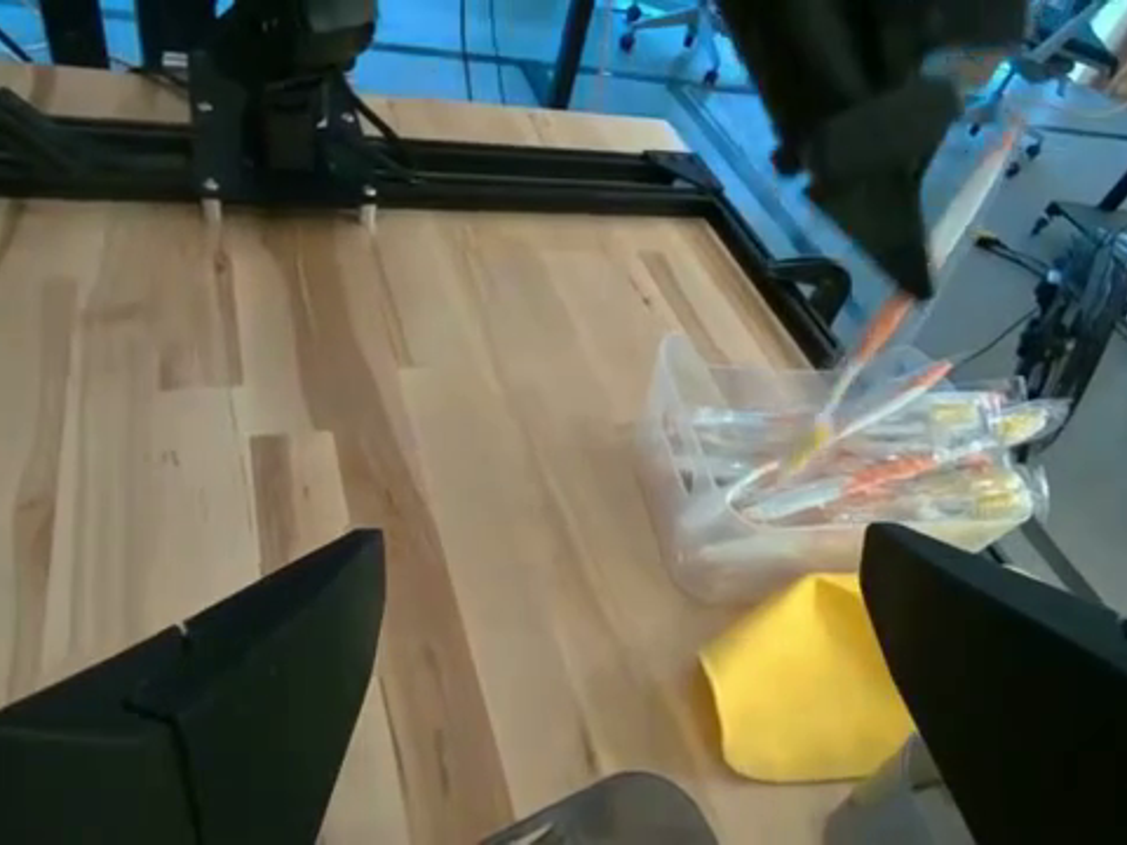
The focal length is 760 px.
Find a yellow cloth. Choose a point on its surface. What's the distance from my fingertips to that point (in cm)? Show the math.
Where the fingertips would meet: pixel (639, 552), depth ≈ 10.9 cm
Yellow cloth: pixel (815, 724), depth ≈ 36.8 cm
Forward = object depth − fingertip depth = 36.8 − 10.9 = 25.9 cm
Right of the fingertips ≈ 11.1 cm
Down from the fingertips ≈ 12.9 cm
Total distance = √(forward² + right² + down²) = √(25.9² + 11.1² + 12.9²) = 31.0 cm
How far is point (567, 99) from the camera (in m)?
2.76
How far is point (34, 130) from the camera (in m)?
0.47
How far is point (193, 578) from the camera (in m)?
0.35
